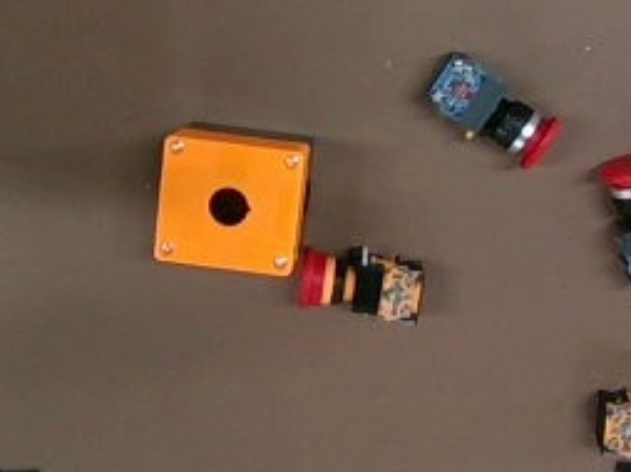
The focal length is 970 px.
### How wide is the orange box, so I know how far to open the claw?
8.1cm

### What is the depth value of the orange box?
53.3cm

